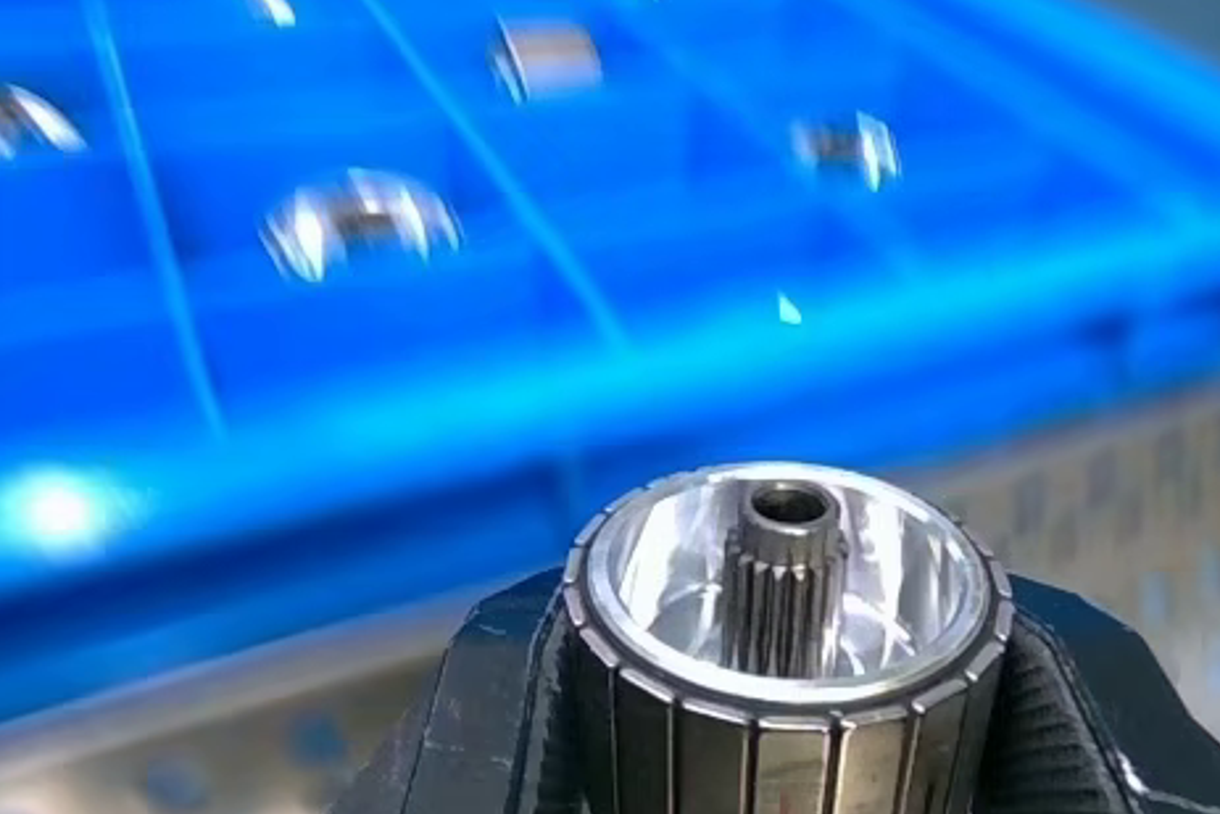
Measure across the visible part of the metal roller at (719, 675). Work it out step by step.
True size ≈ 3.1 cm
Opposite edges: (572, 646), (983, 728)
Apparent size = √((983 − 572)² + (728 − 646)²) = 419 px
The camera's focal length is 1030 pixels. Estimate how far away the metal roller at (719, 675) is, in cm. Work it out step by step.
Distance = focal length × true size ÷ apparent size = 1030 × 3.1 ÷ 419 = 7.6 cm
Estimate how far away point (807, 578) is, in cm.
7.9
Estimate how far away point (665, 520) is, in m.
0.087
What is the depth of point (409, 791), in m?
0.065
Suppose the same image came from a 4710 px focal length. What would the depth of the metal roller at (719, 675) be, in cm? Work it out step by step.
Distance = focal length × true size ÷ apparent size = 4710 × 3.1 ÷ 419 = 34.8 cm
